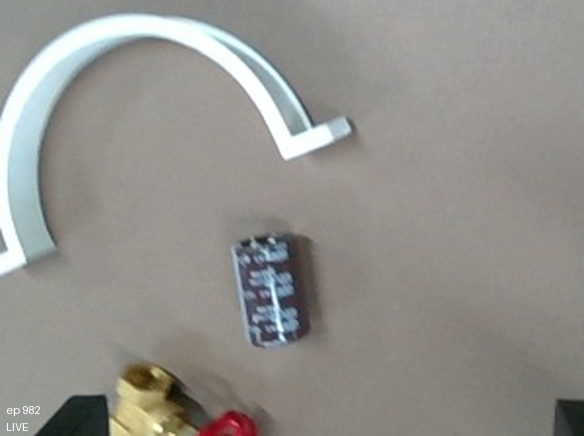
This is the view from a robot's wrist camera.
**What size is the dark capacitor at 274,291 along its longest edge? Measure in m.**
0.05

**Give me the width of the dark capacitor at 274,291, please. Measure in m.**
0.03

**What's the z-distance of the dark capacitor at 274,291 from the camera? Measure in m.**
0.34

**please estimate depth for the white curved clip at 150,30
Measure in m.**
0.34

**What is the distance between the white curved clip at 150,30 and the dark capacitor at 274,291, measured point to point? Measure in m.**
0.13

